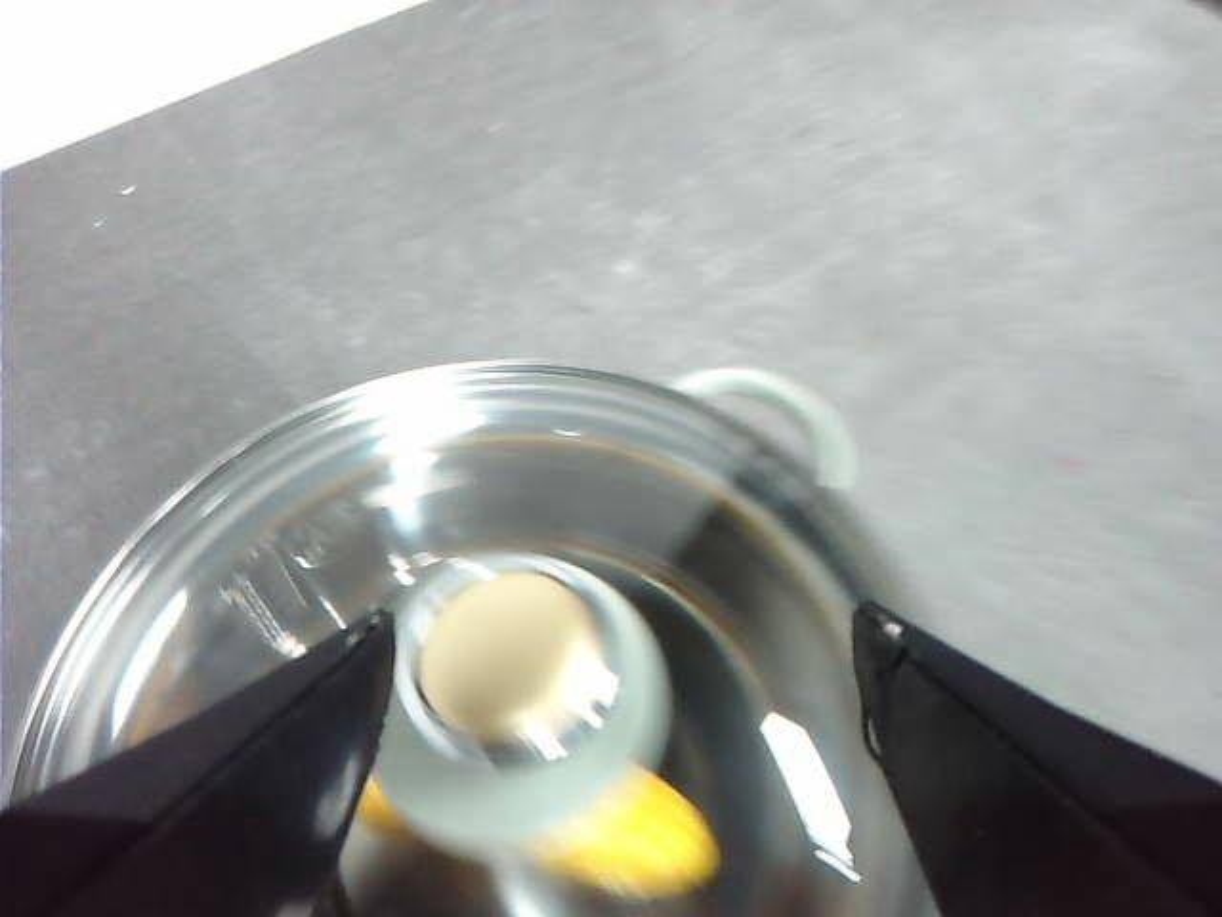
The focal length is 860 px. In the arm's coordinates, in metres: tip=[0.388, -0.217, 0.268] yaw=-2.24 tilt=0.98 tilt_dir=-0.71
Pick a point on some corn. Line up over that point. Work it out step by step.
Corn: at (640, 841)
Spot straight below the gripper: (605, 783)
Gap right in the image ~ 0.013 m
Gap up in the image ~ 0.006 m (measured in the arm's xy plane; from this camera angle, the point appears below the landing spot)
Image right, in the arm's axes = (cos(yaw), sin(yaw)) = (cos(-2.24), sin(-2.24)) = (-0.620, -0.784)
Image up, in the arm's axes = (-sin(yaw), cos(yaw)) = (0.784, -0.620)
Move = gap right * image right + gap up * image up = 0.013 * (-0.620, -0.784) + 0.006 * (0.784, -0.620) = (-0.003, -0.014) m
New position = tip + move = (0.388, -0.217) + (-0.003, -0.014) = (0.385, -0.231) m
Distance to move = sqrt((-0.003)**2 + (-0.014)**2) = 0.014 m
Already lined up (within 0.02 m)? 0.014 < 0.02, so yes
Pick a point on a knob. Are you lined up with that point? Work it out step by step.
Knob: at (518, 698)
Spot straight below the gripper: (605, 783)
Gap right in the image ~ -0.020 m
Gap up in the image ~ 0.011 m
Image right, in the arm's axes = (cos(yaw), sin(yaw)) = (cos(-2.24), sin(-2.24)) = (-0.620, -0.784)
Image up, in the arm's axes = (-sin(yaw), cos(yaw)) = (0.784, -0.620)
Move = gap right * image right + gap up * image up = -0.020 * (-0.620, -0.784) + 0.011 * (0.784, -0.620) = (0.021, 0.009) m
New position = tip + move = (0.388, -0.217) + (0.021, 0.009) = (0.409, -0.208) m
Distance to move = sqrt(0.021**2 + 0.009**2) = 0.023 m
Lined up (within 0.02 m)? 0.023 >= 0.02, so no
